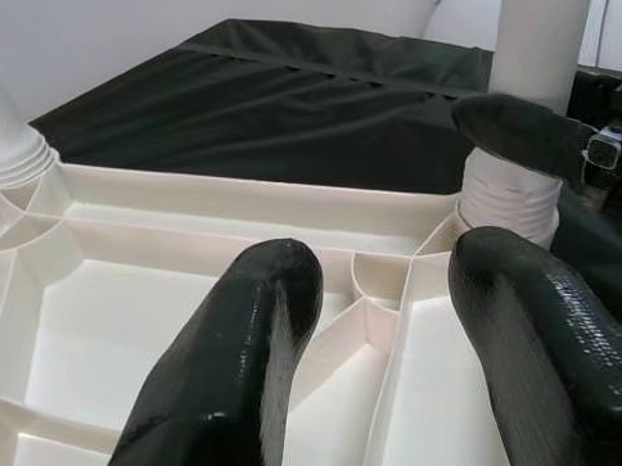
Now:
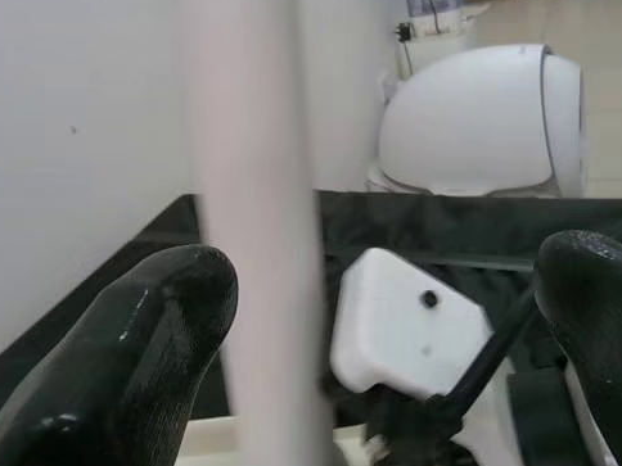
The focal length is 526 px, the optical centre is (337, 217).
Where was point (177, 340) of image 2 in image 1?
on the gripper
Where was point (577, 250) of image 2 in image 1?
on the gripper
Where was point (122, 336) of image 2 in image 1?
on the gripper
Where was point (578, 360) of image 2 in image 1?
on the gripper
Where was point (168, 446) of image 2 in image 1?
on the gripper
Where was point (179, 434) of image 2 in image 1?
on the gripper
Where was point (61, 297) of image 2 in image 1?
[101, 85]
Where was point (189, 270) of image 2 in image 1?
on the gripper
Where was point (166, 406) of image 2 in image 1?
on the gripper
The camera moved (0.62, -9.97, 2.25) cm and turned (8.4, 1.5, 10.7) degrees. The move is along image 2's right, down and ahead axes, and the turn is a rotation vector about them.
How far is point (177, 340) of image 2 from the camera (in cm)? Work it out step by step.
In image 1: it moves with the camera, so can't triangulate
Estimated depth ~ 7.5 cm
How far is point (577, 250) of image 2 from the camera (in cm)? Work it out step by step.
In image 1: it moves with the camera, so can't triangulate
Estimated depth ~ 8.7 cm
